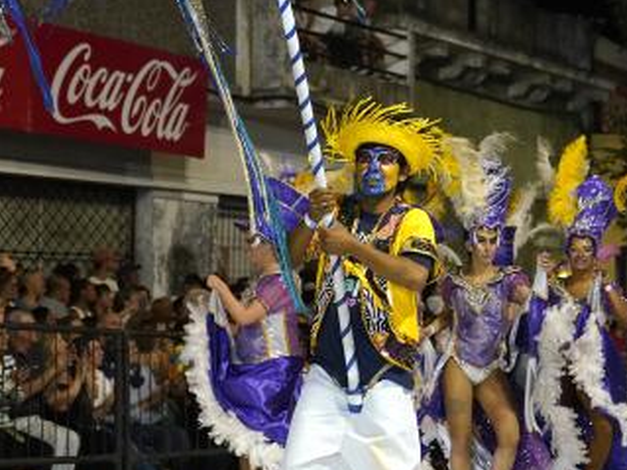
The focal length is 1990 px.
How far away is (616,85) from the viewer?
3211cm

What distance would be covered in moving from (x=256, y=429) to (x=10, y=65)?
6257 millimetres

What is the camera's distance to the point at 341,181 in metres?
9.42

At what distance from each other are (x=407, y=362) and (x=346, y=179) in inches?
60.8

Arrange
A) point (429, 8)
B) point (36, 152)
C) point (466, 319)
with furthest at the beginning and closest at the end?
point (429, 8), point (36, 152), point (466, 319)

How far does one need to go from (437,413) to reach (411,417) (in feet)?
14.9

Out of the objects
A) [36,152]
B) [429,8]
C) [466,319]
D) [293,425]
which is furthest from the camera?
[429,8]

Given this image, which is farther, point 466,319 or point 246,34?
point 246,34

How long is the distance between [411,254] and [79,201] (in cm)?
1121

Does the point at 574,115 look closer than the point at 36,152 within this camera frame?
No

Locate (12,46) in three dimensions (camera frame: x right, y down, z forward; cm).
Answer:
(-252, -159, 1692)

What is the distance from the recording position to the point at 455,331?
39.1ft

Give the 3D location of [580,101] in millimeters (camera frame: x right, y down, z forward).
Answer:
(4246, -2122, 31450)

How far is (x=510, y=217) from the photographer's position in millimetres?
12502

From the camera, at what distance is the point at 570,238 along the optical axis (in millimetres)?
12647

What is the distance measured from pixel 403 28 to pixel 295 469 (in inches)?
664

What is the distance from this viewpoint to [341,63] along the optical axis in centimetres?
2300

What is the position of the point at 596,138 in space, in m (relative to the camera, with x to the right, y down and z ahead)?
(4.49, -1.53, 31.44)

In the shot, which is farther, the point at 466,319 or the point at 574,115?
the point at 574,115

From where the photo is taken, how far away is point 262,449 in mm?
11550

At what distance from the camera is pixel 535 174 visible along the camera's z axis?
30.0m

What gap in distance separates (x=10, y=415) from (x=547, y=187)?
12.4 ft

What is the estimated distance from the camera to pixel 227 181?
836 inches
